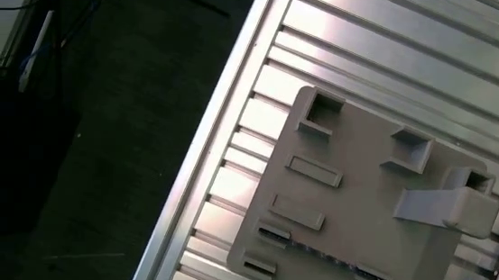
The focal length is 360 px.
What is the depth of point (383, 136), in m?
0.376
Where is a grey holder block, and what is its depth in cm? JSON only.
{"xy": [464, 210], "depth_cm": 23.5}
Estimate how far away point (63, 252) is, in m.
1.189
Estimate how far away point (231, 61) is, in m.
0.384
